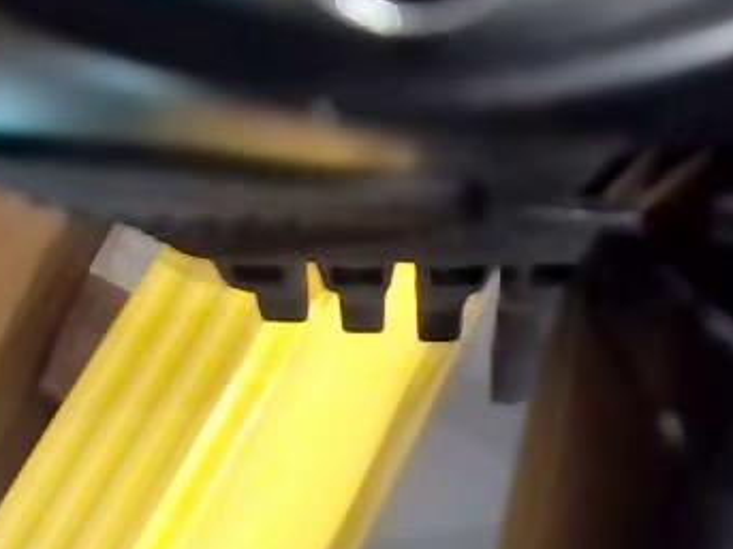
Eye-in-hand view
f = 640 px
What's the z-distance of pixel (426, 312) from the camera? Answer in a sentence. Seen from the camera, pixel (426, 312) lies at a depth of 0.138 m.
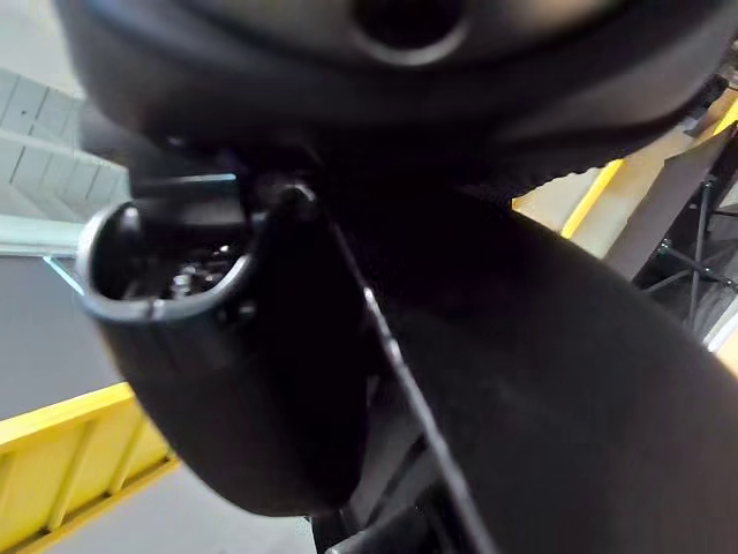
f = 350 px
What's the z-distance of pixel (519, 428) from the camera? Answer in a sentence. Seen from the camera, pixel (519, 428) lies at a depth of 0.045 m.
